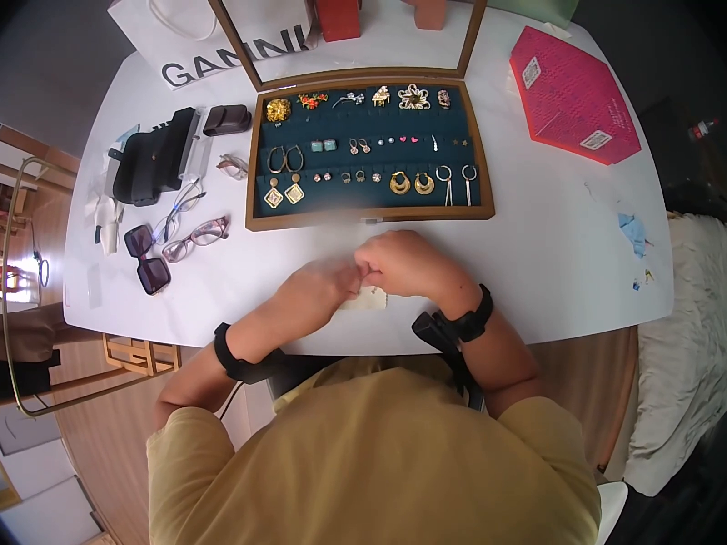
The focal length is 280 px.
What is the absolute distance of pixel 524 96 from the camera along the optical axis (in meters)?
0.383

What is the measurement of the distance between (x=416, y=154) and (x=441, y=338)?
256 mm

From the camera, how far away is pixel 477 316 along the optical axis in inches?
11.72

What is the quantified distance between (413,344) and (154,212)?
20.19 inches

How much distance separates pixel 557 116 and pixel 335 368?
55.4 centimetres

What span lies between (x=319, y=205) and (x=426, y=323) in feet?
0.708

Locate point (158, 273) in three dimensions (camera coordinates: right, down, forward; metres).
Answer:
(-0.359, 0.001, 0.394)

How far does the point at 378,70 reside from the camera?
14.19 inches

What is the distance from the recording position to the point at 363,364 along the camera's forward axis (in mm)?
448

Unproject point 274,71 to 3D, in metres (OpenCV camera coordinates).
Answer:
(-0.162, -0.377, 0.400)

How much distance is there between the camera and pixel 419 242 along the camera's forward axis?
310 millimetres

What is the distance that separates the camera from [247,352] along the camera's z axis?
0.932 feet

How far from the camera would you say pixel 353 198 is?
378mm

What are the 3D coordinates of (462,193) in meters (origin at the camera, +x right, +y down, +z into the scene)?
(0.143, -0.115, 0.375)

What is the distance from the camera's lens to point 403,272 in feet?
0.976

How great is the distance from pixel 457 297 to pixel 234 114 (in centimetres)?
43.3

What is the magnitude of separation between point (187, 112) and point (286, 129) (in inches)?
8.94

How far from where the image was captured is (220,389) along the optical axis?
0.955ft
